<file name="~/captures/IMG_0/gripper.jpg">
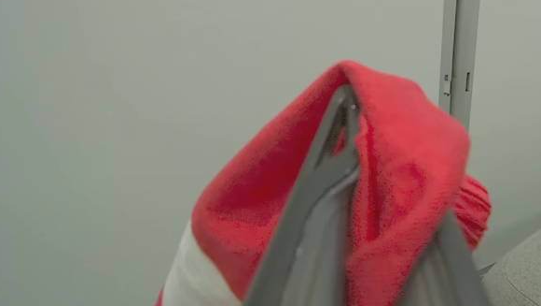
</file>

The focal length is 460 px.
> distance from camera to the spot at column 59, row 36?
48.2 centimeters.
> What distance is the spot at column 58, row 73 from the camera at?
49.5 centimeters.
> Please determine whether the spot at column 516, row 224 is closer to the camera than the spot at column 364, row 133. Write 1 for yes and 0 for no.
0
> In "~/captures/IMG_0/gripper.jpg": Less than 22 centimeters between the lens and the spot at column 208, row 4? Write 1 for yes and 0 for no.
0
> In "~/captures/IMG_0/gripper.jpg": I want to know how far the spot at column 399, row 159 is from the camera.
7.7 centimeters.
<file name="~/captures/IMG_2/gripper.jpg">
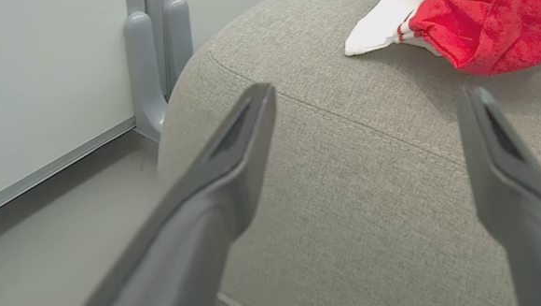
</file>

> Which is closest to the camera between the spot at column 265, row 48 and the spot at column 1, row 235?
The spot at column 265, row 48.
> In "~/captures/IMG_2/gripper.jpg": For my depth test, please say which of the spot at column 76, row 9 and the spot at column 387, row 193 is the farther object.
The spot at column 76, row 9.
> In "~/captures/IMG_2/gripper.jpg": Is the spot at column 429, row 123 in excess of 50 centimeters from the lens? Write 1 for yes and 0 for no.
0
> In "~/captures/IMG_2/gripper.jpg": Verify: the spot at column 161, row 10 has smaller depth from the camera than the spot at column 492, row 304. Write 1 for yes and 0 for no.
0
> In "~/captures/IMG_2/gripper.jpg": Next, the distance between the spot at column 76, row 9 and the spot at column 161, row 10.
12.8 centimeters.
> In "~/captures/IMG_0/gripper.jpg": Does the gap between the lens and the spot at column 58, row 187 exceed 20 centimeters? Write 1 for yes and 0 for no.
1
